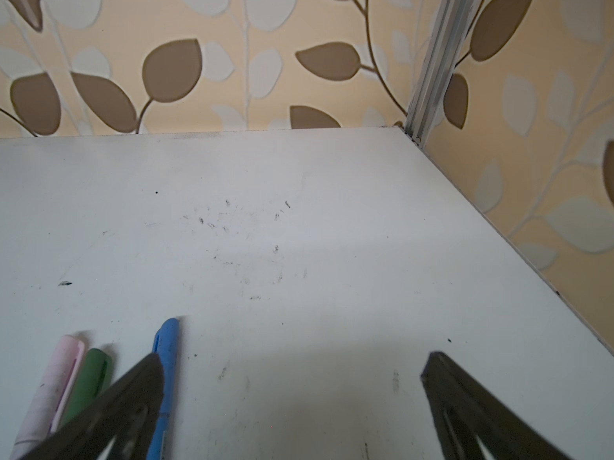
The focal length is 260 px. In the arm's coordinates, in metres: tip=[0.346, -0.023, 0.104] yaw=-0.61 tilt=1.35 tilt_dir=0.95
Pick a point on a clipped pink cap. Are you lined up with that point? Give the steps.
Clipped pink cap: pixel (66, 364)
Where the gripper would land if lowered vertically: (285, 443)
Gap right in the picture: about -0.148 m
Gap up in the picture: about 0.039 m
Picture right, in the arm's axes = (cos(yaw), sin(yaw)) = (cos(-0.61), sin(-0.61)) = (0.820, -0.573)
Picture up, in the arm's axes = (-sin(yaw), cos(yaw)) = (0.573, 0.820)
Move = gap right * picture right + gap up * picture up = -0.148 * (0.820, -0.573) + 0.039 * (0.573, 0.820) = (-0.099, 0.117) m
Goal = tip + move = (0.346, -0.023) + (-0.099, 0.117) = (0.247, 0.094) m
Distance to move = sqrt((-0.099)^2 + 0.117^2) = 0.153 m
Lined up (within 0.02 m)? 0.153 >= 0.02, so no
